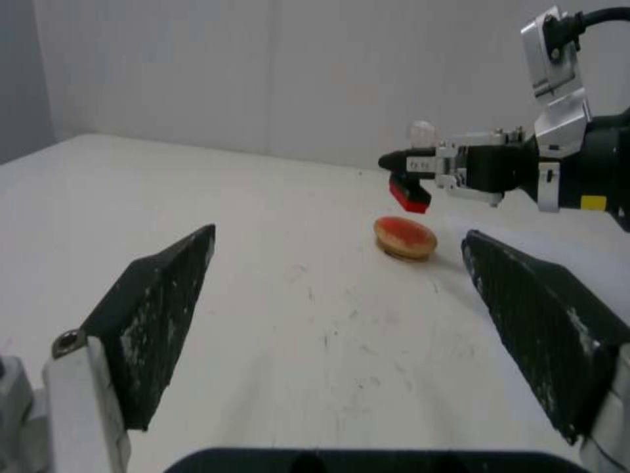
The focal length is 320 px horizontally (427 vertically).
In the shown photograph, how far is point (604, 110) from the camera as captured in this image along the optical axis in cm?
55.4
